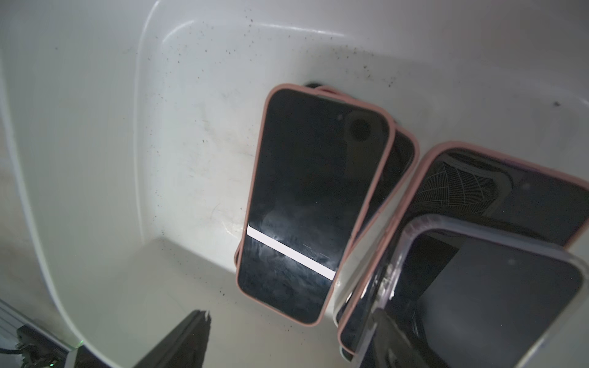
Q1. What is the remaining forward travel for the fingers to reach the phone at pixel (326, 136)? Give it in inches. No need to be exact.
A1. Around 2in forward.

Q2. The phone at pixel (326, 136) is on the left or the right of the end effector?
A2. Right for the phone at pixel (326, 136).

